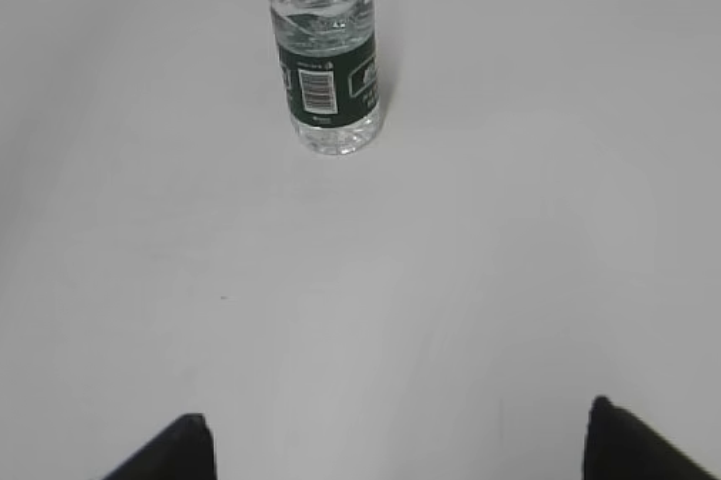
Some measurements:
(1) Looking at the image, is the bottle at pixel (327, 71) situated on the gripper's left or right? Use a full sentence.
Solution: In the photo, the bottle at pixel (327, 71) is found to the left of the gripper.
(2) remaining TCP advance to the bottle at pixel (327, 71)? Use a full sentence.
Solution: The approach-axis offset between the TCP and the bottle at pixel (327, 71) is 13.3 in.
